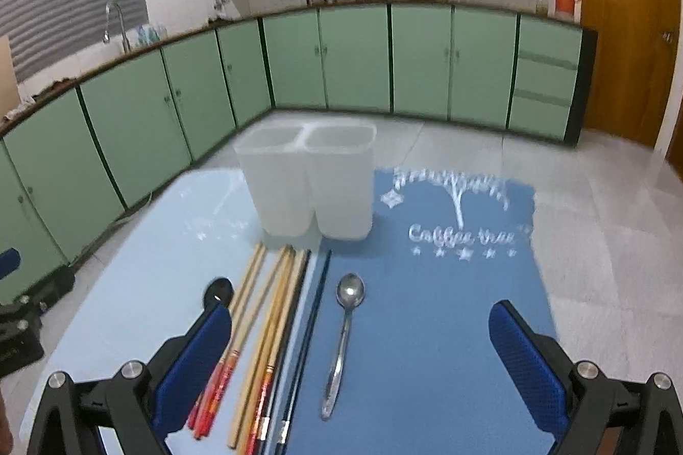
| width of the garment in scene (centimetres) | Can't see any garment. |
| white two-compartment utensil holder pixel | 311,185 |
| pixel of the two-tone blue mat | 426,344 |
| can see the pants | No. |
